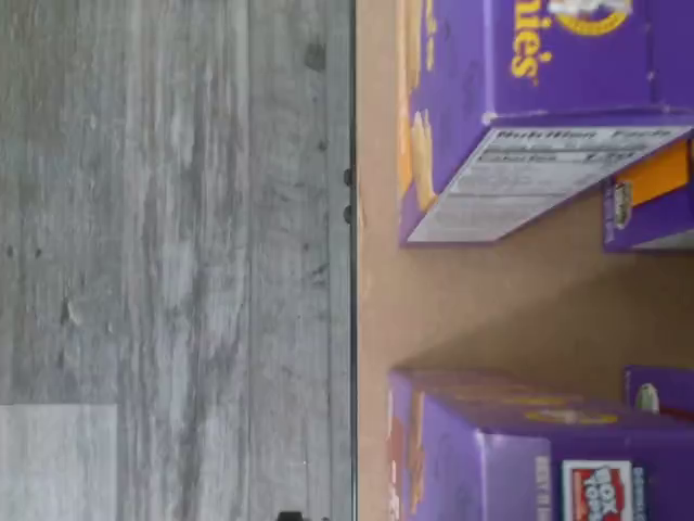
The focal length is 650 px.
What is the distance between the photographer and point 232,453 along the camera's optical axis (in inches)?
15.01

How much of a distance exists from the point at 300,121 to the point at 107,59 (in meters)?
0.122

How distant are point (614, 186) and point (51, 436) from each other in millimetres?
333

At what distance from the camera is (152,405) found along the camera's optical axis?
1.253 ft

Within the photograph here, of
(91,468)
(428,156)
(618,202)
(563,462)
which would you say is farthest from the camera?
(91,468)

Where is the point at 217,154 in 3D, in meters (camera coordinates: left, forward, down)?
(0.084, 0.397, -0.071)

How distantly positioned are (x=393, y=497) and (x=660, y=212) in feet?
0.518

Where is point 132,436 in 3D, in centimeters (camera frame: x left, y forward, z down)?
(12.9, 38.0, 9.5)

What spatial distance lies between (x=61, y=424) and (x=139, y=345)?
0.204ft

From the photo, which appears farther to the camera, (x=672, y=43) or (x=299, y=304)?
(x=299, y=304)

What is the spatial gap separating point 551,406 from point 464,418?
33 millimetres

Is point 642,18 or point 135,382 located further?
point 135,382

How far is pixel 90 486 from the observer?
0.377m

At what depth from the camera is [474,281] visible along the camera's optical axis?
32.3 cm

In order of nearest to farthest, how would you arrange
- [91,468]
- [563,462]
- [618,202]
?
1. [563,462]
2. [618,202]
3. [91,468]

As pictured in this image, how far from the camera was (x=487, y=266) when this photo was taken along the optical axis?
32.3 cm

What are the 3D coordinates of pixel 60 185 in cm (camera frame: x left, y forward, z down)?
(17.6, 39.2, -5.2)

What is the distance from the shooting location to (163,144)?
39.6 centimetres

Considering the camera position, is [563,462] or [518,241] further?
[518,241]

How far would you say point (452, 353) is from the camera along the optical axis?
0.320 meters

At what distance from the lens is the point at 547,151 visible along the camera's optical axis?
0.148m

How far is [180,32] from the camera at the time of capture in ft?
1.322

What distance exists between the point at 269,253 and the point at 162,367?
9.1 cm
